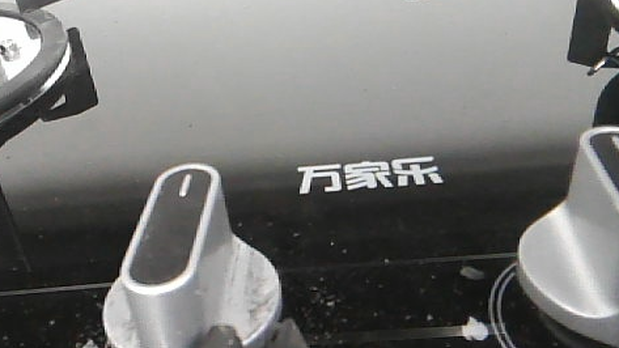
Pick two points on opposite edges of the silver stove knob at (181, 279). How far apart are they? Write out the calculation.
True span ≈ 3.9 cm
Edges: (104, 326), (244, 243)
Span in the image = √((244 - 104)² + (326 - 243)²) = 163 px
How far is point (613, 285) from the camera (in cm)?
12.7
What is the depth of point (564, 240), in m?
0.14
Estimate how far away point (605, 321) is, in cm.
12.9
